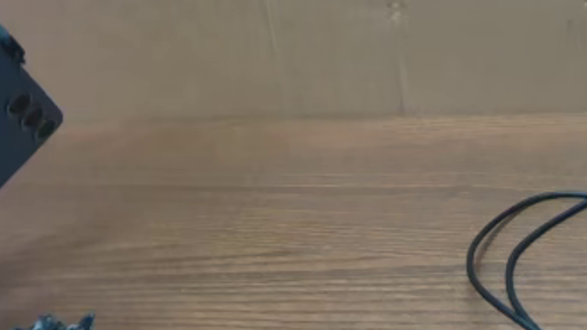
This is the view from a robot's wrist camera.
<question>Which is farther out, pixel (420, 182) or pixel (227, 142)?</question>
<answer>Pixel (227, 142).</answer>
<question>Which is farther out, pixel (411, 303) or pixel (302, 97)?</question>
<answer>Pixel (302, 97).</answer>
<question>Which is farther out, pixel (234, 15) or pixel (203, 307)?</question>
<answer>Pixel (234, 15).</answer>
